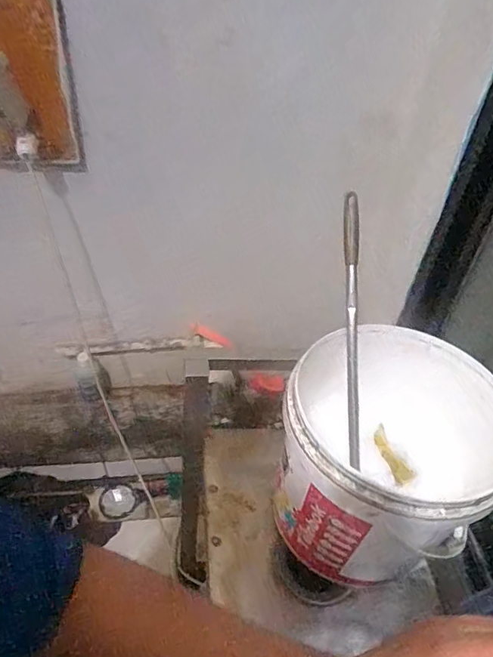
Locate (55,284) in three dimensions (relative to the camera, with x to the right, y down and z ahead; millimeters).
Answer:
(-423, -96, 1075)

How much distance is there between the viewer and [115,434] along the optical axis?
140.8 centimetres

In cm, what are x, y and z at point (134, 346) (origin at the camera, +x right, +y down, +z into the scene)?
(-28.6, 4.7, 124.1)

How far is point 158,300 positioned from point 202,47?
58.8 centimetres

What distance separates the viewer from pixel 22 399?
1.281m

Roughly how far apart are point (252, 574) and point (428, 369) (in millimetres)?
431

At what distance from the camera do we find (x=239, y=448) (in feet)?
2.991

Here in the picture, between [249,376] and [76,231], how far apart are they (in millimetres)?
606

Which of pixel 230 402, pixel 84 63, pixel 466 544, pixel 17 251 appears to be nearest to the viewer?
pixel 466 544

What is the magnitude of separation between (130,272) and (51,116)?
0.395 metres

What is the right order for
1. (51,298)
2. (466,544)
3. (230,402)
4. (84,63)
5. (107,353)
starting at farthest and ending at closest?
(230,402) > (107,353) > (51,298) > (84,63) > (466,544)

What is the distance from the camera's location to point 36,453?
1.415 meters

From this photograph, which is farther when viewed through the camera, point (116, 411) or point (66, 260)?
point (116, 411)

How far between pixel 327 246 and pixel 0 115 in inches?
30.66

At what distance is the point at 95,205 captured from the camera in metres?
1.035

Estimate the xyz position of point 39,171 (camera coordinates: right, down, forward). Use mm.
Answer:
(-373, -282, 887)

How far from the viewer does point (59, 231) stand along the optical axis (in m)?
1.052

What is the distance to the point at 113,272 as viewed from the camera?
1.168 metres

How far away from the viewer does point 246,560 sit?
0.770 m

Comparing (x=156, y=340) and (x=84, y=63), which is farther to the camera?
(x=156, y=340)

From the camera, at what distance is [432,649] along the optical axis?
30.4 centimetres

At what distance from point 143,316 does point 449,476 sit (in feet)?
2.554

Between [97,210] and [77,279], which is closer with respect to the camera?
[97,210]
